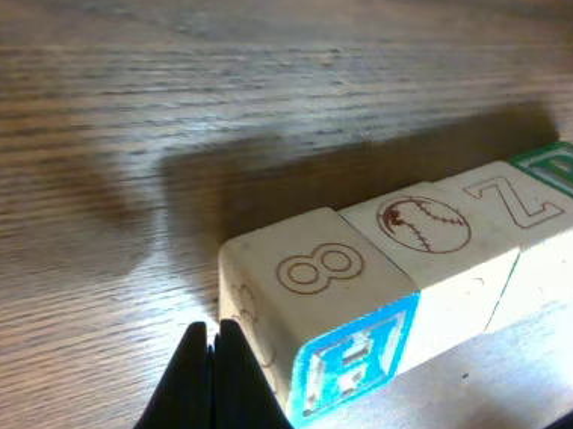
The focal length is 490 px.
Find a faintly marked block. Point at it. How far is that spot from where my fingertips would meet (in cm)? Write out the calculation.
Where the fingertips would meet: pixel (212, 347), depth ≈ 9.5 cm
Faintly marked block: pixel (433, 234), depth ≈ 11.1 cm
Forward = object depth - fingertip depth = 11.1 - 9.5 = 1.6 cm
Right of the fingertips ≈ 5.0 cm
Down from the fingertips ≈ -2.0 cm
Straight-line distance = sqrt(forward^2 + right^2 + down^2) = sqrt(1.6^2 + 5.0^2 + (-2.0)^2) = 5.6 cm
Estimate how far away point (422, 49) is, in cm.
10.7
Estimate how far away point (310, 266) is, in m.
0.101
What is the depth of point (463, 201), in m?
0.122
